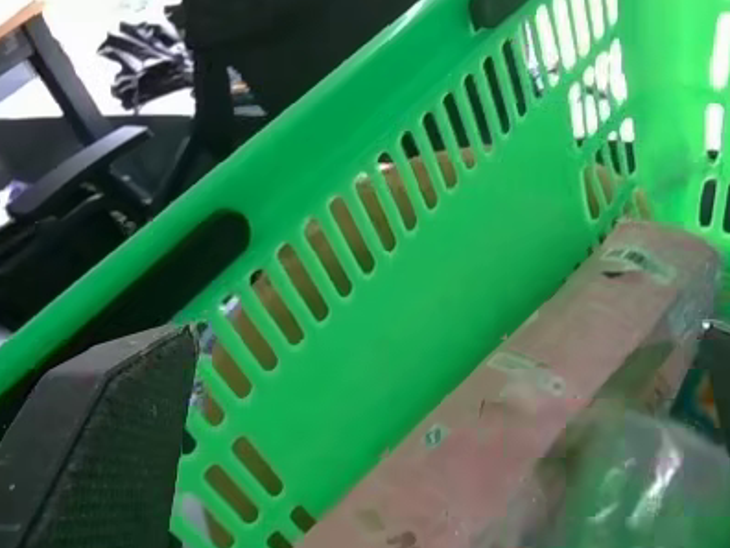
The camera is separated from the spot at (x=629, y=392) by 25.6 centimeters.
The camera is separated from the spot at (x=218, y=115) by 95.8 centimeters.
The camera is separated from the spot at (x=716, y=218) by 35.3 centimeters.
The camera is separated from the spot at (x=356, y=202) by 24.2 centimeters.
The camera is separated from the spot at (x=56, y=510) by 6.3 centimeters.
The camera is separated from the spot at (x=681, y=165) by 34.9 centimeters.
